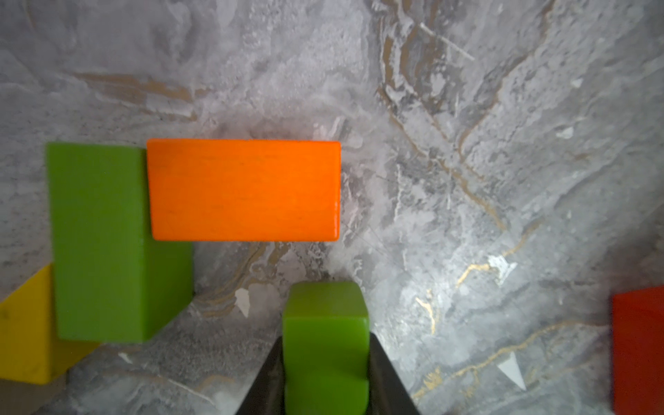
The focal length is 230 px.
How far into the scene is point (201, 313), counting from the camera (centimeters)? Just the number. 10.2
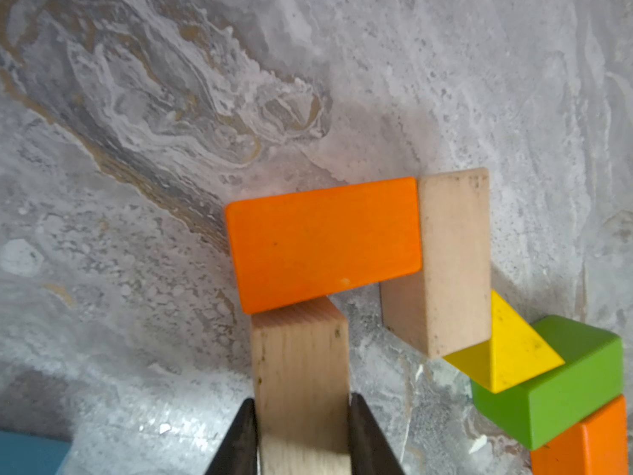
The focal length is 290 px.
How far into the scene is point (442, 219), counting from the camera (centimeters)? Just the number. 9.5
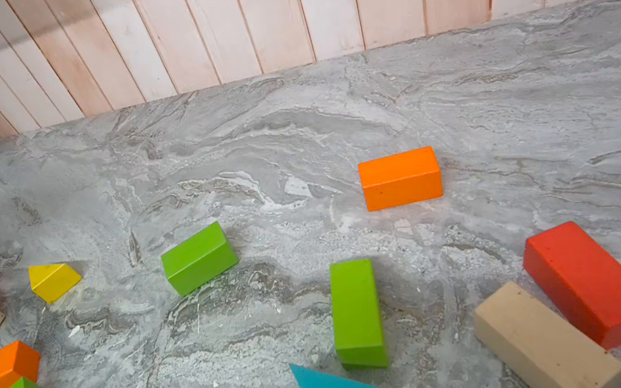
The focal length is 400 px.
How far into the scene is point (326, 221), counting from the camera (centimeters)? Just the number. 37.0
